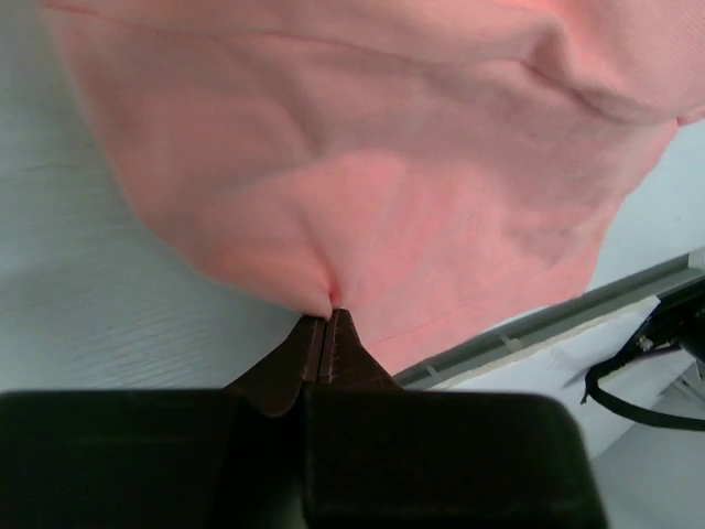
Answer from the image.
Q1. Any idea how far the spot at column 52, row 186 is from the spot at column 61, row 465 (centimetres)? A rough figure will do. Return JSON.
A1. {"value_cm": 7}

Q2. Please give distance of the spot at column 91, row 49 from the spot at column 68, row 310. Report lengths in centimetres. A rough figure will do. Return JSON.
A2. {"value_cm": 6}

Q3. Need the closer of the spot at column 425, row 498 and the spot at column 91, row 49 to the camera. Return JSON.
A3. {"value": "spot at column 425, row 498"}

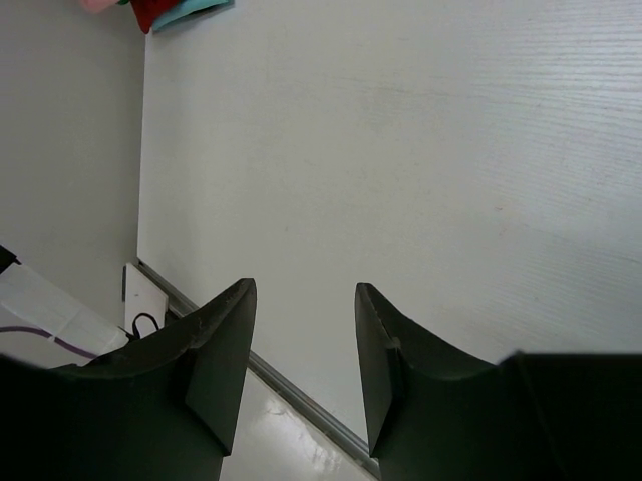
Q4. Any idea how far the spot at column 287, row 198 is from the spot at column 548, row 138 (centimetres)? A rough figure will do. Return JSON.
A4. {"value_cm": 30}

Q5. Please give distance of the spot at column 279, row 237 from the spot at column 538, row 111. Report lengths in centimetres. A rough figure will do. Return JSON.
A5. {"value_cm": 33}

Q6. Need the closer of the spot at column 550, row 95 and the spot at column 279, row 237 to the camera. Return JSON.
A6. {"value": "spot at column 550, row 95"}

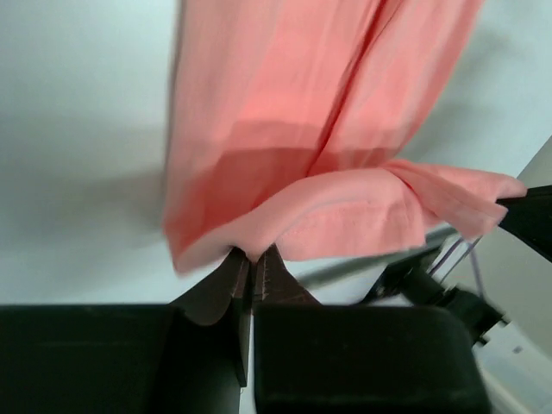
Q7. Any idea how far the spot at column 436, row 66 is from the spot at column 21, row 91 (centimetres)? A rough figure will do. Return JSON.
A7. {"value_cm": 25}

Q8. Please give distance of the spot at column 63, row 206 from the spot at column 227, row 62. Report lengths in centimetres. A rough figure will do. Return JSON.
A8. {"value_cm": 10}

Q9. Need the closer of the spot at column 361, row 366 and the spot at column 63, row 206 to the camera. Return JSON.
A9. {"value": "spot at column 361, row 366"}

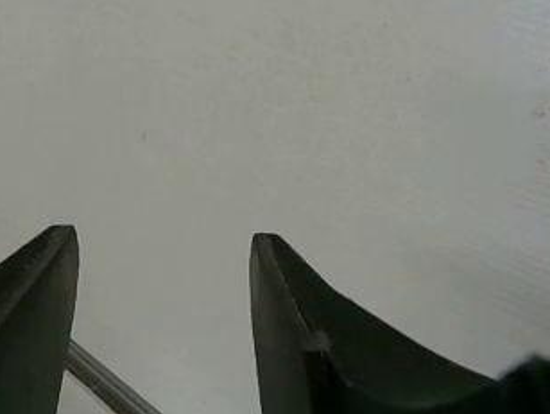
Q10. Any idea how far the spot at column 0, row 11 is from the spot at column 541, row 167 (centimetres)? A rough figure will do. Return JSON.
A10. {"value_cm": 46}

Q11. Please give distance of the spot at column 301, row 135 from the spot at column 269, row 294. Report lengths in centimetres. A rough figure will do. Return JSON.
A11. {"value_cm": 29}

Q12. Need the closer of the spot at column 541, row 167 and the spot at column 328, row 207 to the camera. Return JSON.
A12. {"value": "spot at column 541, row 167"}

